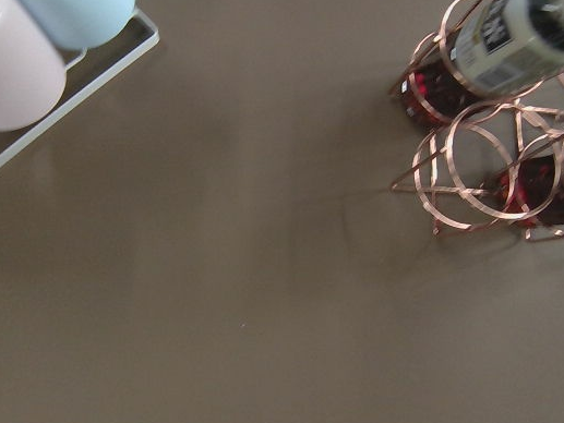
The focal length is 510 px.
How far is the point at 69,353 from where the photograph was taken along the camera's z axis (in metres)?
0.354

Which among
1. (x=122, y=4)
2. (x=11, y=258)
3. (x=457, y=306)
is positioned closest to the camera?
(x=122, y=4)

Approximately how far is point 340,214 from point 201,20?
0.183 metres

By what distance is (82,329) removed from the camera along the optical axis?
35.7 cm

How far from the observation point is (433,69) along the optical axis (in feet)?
1.183

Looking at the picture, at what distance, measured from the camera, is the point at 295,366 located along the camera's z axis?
0.370 meters

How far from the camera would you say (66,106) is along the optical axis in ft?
1.208

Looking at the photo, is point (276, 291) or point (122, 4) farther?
point (276, 291)

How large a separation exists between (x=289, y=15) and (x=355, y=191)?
0.486ft

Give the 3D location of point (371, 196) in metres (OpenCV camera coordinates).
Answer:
(0.069, -0.011, 0.390)

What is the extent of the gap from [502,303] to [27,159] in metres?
0.370

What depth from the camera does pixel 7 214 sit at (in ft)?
1.179

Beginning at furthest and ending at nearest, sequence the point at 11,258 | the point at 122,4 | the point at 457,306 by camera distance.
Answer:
the point at 457,306, the point at 11,258, the point at 122,4

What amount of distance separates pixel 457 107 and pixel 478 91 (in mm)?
28

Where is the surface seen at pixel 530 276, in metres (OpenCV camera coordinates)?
(0.200, 0.052, 0.399)

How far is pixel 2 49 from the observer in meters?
0.262

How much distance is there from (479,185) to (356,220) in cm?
10.7

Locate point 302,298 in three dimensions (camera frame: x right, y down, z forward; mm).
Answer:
(15, 64, 376)

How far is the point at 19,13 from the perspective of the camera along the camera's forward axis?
264mm

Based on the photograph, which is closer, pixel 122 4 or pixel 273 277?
pixel 122 4

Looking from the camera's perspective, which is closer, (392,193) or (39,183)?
(39,183)

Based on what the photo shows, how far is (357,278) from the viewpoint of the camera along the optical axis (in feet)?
1.254

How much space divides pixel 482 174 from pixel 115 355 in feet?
1.015
